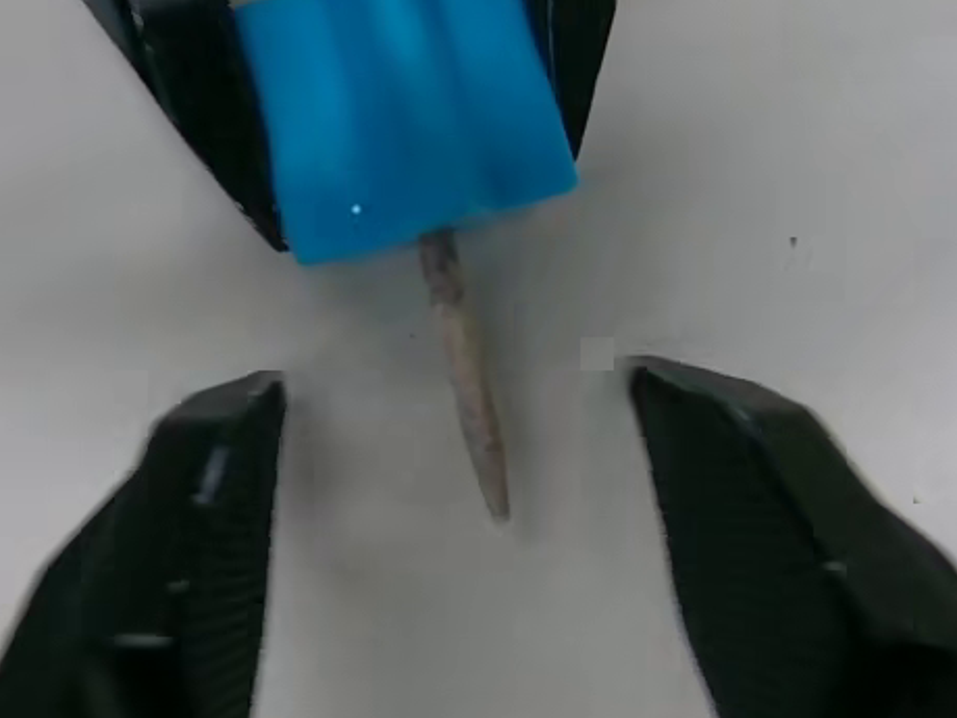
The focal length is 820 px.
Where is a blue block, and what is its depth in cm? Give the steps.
Location: (396, 67)
Edge pixels: (266, 123), (532, 39)
Size in pixels = sqrt((532 - 266)^2 + (123 - 39)^2) = 279 px
True size: about 3.0 cm
Distance = focal length * true size / size in pixels = 820 * 3.0 / 279 = 8.8 cm
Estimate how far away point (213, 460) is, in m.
0.081
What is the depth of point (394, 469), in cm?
10.8
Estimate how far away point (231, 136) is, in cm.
8.8
